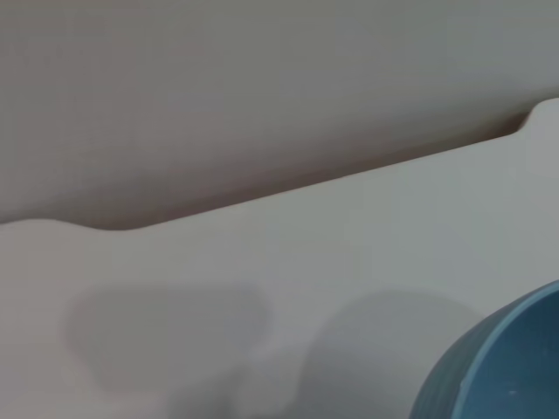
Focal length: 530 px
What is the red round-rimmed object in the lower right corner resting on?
The round-rimmed object in the lower right corner is blue, not red, and it appears to be on or above a white surface.

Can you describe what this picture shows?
A white surface with a long shallow cutout along its far edge sits against a pale grey background, with soft shadows on it and part of a blue round-rimmed object in the lower right corner.

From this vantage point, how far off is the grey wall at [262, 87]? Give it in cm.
30.7

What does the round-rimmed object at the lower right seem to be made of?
Possibly plastic or ceramic

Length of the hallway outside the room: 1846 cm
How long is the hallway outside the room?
1846 cm

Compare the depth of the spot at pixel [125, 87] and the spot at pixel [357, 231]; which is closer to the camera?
spot at pixel [125, 87]

